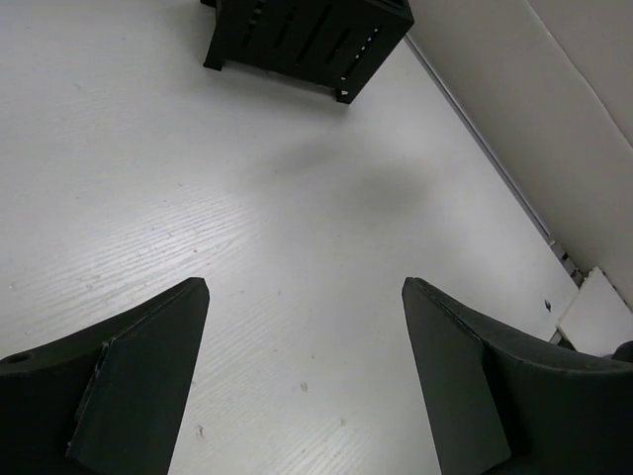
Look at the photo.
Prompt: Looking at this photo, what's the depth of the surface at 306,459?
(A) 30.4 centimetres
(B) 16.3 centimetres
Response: (A)

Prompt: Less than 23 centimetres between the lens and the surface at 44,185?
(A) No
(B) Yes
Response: (A)

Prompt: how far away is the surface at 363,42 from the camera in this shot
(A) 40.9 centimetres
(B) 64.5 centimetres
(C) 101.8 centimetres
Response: (A)

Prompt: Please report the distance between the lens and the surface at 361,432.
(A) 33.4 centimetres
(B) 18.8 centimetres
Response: (A)

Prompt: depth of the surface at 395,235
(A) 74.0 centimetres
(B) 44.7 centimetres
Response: (B)

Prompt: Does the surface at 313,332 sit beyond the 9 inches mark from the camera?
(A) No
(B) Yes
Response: (B)

